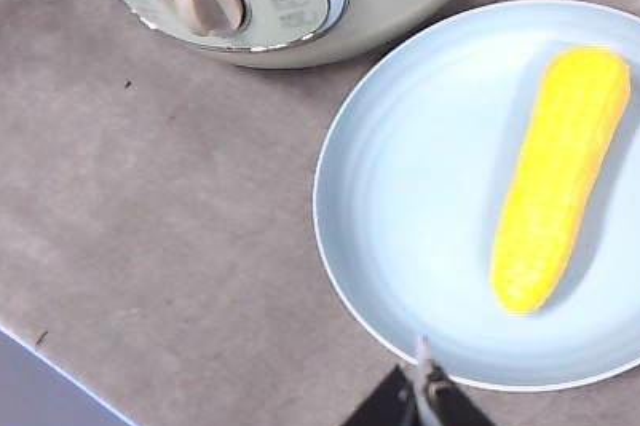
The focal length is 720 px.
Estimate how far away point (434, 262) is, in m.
0.344
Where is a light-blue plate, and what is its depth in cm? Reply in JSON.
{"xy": [425, 139], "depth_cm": 37.1}
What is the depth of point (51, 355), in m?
0.372
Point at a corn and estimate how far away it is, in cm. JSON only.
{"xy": [584, 85], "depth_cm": 32.9}
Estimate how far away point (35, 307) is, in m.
0.385
